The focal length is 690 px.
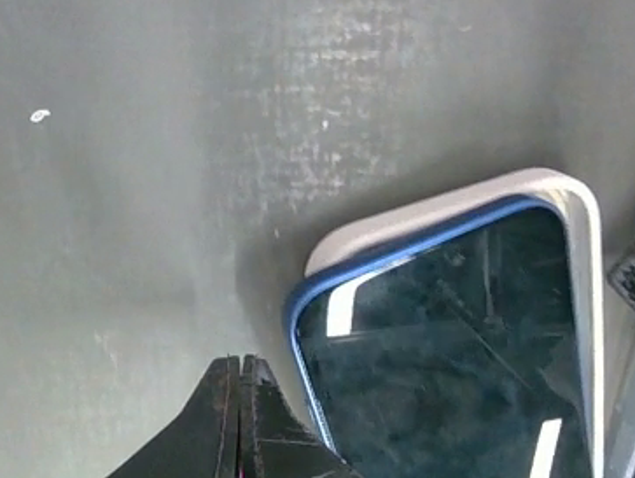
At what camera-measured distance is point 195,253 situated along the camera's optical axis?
0.161 m

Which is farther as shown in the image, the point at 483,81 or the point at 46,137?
the point at 483,81

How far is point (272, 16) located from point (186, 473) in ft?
0.336

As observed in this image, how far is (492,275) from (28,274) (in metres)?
0.107

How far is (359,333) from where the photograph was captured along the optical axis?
6.24 inches

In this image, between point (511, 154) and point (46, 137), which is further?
point (511, 154)

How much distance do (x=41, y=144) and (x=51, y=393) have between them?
6.2cm

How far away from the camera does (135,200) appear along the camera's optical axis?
15.2 centimetres

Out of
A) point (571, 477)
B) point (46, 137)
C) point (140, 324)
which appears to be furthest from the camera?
point (571, 477)

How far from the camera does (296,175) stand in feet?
0.535

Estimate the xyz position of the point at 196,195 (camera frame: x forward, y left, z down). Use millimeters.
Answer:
(157, 28, -10)

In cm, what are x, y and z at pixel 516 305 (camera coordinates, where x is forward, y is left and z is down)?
(17.1, -4.8, 1.6)

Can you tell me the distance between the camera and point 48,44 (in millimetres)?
136

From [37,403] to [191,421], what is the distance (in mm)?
78

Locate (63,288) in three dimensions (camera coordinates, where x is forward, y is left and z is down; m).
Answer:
(0.153, 0.059, 0.011)

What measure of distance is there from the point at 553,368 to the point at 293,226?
0.253 feet

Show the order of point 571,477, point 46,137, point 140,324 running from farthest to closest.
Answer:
point 571,477 → point 140,324 → point 46,137

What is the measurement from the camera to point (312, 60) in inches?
6.12

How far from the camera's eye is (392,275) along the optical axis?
0.514 ft

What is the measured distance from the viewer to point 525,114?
0.177 metres

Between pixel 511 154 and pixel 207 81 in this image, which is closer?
pixel 207 81

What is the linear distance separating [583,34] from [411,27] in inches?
1.76

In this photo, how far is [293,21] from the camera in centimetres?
15.1
